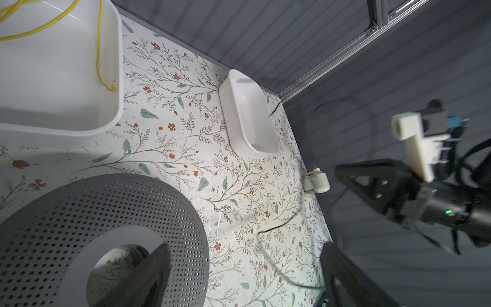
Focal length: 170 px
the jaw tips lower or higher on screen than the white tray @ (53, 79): Lower.
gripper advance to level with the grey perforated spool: 5.8 centimetres.
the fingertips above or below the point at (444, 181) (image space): Below.
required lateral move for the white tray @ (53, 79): Left.
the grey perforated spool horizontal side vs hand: Left.
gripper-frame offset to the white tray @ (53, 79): Left 26.0 centimetres, then up 6.7 centimetres, then forward 19.4 centimetres.
